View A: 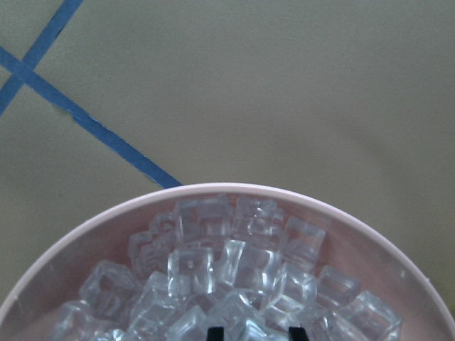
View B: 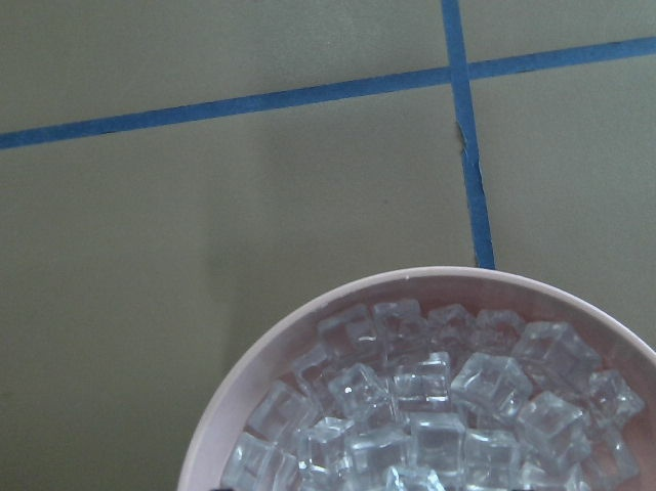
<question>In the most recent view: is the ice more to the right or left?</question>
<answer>right</answer>
